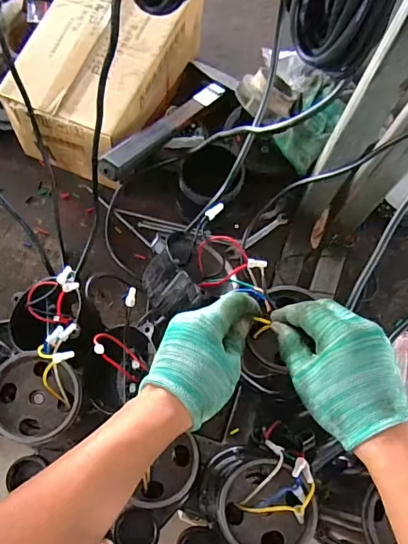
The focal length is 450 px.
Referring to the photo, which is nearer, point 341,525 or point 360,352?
point 360,352

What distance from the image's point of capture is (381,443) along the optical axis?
0.34 meters

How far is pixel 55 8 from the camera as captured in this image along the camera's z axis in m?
0.66

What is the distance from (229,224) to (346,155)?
215mm

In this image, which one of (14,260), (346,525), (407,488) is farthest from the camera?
(14,260)

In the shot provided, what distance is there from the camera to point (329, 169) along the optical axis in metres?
0.60

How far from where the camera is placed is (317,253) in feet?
2.33

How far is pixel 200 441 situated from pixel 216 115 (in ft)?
1.65

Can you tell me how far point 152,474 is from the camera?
0.41 metres

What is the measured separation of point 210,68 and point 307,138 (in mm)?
217

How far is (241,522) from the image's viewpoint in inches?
16.17

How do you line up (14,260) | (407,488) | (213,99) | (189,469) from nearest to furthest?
(407,488), (189,469), (14,260), (213,99)

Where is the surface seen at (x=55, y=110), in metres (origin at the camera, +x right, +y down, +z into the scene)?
(-0.199, -0.212, 0.604)

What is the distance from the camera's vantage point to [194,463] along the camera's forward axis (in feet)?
1.33

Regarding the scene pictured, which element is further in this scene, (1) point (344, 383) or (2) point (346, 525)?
(2) point (346, 525)

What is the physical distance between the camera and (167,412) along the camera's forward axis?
0.35 metres

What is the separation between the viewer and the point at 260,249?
0.71 m

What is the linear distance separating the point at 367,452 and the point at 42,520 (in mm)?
247

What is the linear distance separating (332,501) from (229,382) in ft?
0.89

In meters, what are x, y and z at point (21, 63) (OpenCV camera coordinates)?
(-0.249, -0.279, 0.618)

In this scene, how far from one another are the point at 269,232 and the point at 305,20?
372 millimetres

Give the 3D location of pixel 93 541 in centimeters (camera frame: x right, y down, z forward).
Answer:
(-8.1, 19.9, 30.2)
